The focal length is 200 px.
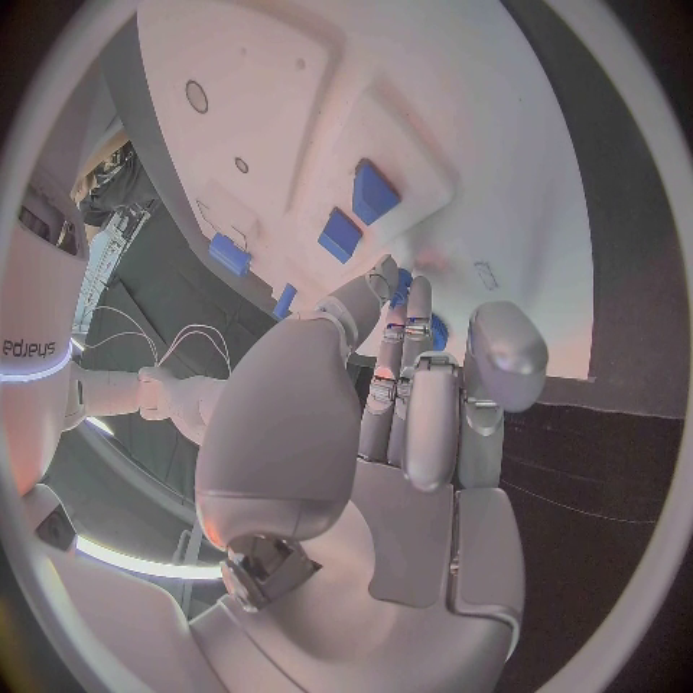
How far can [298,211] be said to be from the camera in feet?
0.428

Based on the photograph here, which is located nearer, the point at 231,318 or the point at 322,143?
the point at 322,143

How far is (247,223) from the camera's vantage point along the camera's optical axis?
16.1 cm

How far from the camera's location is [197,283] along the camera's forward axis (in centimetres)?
91.4

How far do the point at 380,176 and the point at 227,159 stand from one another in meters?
0.118

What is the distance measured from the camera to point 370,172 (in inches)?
2.86

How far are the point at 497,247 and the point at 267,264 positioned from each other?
264mm

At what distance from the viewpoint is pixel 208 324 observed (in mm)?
968

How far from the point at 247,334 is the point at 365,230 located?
1236mm

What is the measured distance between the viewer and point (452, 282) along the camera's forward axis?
11.3 cm

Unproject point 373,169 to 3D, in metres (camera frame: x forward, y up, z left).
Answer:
(0.073, 0.062, -0.010)

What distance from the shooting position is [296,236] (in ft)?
0.520

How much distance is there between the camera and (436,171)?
0.206ft

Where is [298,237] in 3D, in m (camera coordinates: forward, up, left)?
(0.158, 0.076, 0.045)

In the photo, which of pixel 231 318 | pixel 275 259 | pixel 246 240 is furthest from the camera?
pixel 231 318

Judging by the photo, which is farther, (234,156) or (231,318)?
(231,318)

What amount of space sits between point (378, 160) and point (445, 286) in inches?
3.04

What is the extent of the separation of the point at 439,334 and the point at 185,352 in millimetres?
1257

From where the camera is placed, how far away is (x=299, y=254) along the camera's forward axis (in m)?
0.186

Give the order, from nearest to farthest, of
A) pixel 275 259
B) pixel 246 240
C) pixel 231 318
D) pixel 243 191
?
1. pixel 243 191
2. pixel 246 240
3. pixel 275 259
4. pixel 231 318

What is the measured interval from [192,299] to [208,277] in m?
0.137

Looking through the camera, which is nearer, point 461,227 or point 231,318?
point 461,227

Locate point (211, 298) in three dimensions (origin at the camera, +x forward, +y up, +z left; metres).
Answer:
(0.977, 0.230, 0.806)
